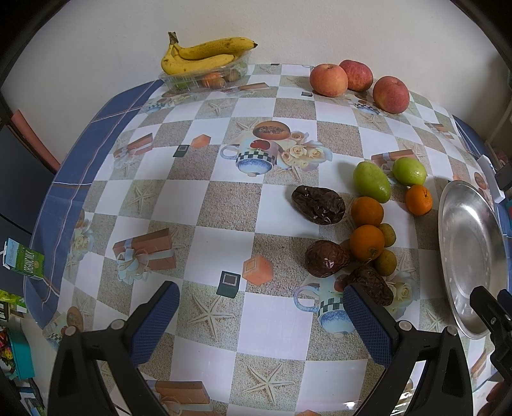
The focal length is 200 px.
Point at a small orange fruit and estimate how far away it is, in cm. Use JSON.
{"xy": [367, 240], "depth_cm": 16.5}
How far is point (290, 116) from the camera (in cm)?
27.2
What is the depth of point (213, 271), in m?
0.20
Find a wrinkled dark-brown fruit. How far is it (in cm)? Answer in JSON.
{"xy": [322, 205], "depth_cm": 18.3}
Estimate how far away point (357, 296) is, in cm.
9.2
